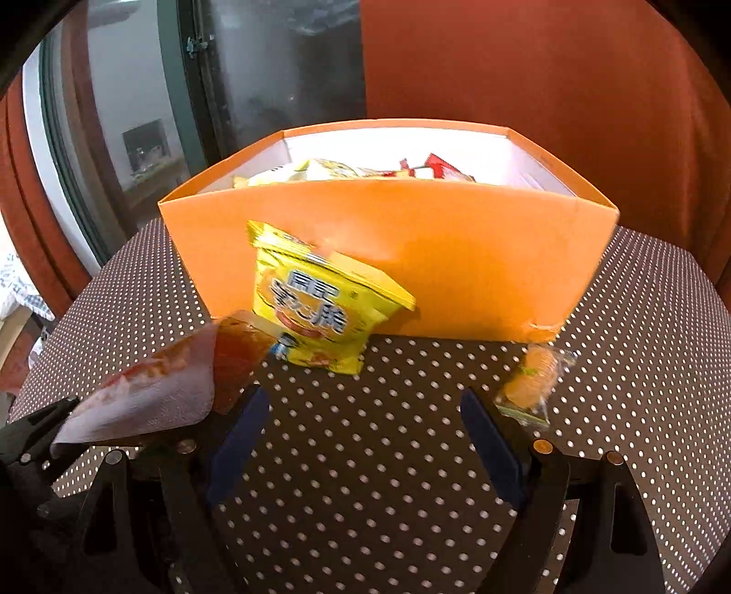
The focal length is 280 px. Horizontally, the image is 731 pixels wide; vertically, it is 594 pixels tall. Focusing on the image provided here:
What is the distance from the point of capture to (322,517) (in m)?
0.108

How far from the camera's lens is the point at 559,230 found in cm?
10.3

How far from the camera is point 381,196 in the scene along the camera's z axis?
0.354ft

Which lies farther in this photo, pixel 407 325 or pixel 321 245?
pixel 407 325

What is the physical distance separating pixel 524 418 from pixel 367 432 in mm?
85

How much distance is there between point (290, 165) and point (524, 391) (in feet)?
0.687

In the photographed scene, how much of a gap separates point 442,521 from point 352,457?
55 mm

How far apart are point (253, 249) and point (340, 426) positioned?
105mm

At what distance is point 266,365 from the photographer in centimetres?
16.8

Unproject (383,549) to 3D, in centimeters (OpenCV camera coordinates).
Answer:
(0.7, 10.4, 9.5)

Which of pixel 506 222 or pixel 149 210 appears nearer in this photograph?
pixel 506 222

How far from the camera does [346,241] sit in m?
0.127

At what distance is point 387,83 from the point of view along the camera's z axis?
0.225m

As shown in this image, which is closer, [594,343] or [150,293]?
[594,343]

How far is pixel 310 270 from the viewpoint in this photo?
0.408 feet

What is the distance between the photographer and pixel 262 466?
0.126 m

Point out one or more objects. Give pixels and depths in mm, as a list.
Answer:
- small orange-and-green wrapped sweet (530, 379): 133 mm
- orange box (457, 255): 124 mm
- yellow snack bag (319, 306): 133 mm

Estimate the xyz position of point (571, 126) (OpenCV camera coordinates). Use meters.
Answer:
(0.248, -0.233, 0.217)
